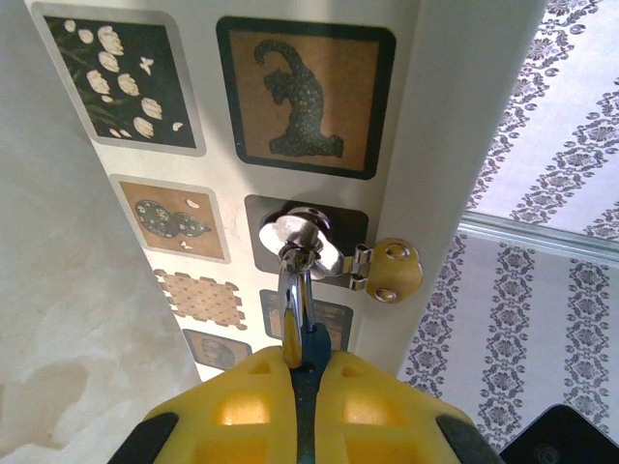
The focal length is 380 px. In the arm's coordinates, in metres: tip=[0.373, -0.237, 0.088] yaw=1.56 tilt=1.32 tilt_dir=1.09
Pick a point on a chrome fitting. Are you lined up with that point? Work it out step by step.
Chrome fitting: at (295, 232)
Where the gripper would land if lowered vertically: (62, 300)
Error right in the image: about 0.024 m
Error up in the image: about 0.023 m
Image right, in the arm's axes = (cos(yaw), sin(yaw)) = (cos(1.56), sin(1.56)) = (0.011, 1.000)
Image up, in the arm's axes = (-sin(yaw), cos(yaw)) = (-1.000, 0.011)
Move = error right * image right + error up * image up = 0.024 * (0.011, 1.000) + 0.023 * (-1.000, 0.011) = (-0.023, 0.024) m
New position = tip + move = (0.373, -0.237) + (-0.023, 0.024) = (0.350, -0.213) m
Distance to move = sqrt((-0.023)^2 + 0.024^2) = 0.033 m
Lined up (within 0.02 m)? 0.033 >= 0.02, so no
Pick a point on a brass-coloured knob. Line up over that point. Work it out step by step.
Brass-coloured knob: at (397, 271)
Where the gripper would land if lowered vertically: (62, 300)
Error right in the image: about 0.024 m
Error up in the image: about 0.017 m
Image right, in the arm's axes = (cos(yaw), sin(yaw)) = (cos(1.56), sin(1.56)) = (0.011, 1.000)
Image up, in the arm's axes = (-sin(yaw), cos(yaw)) = (-1.000, 0.011)
Move = error right * image right + error up * image up = 0.024 * (0.011, 1.000) + 0.017 * (-1.000, 0.011) = (-0.017, 0.024) m
New position = tip + move = (0.373, -0.237) + (-0.017, 0.024) = (0.356, -0.213) m
Distance to move = sqrt((-0.017)^2 + 0.024^2) = 0.029 m
Lined up before moving (within 0.02 m)? 0.029 >= 0.02, so no
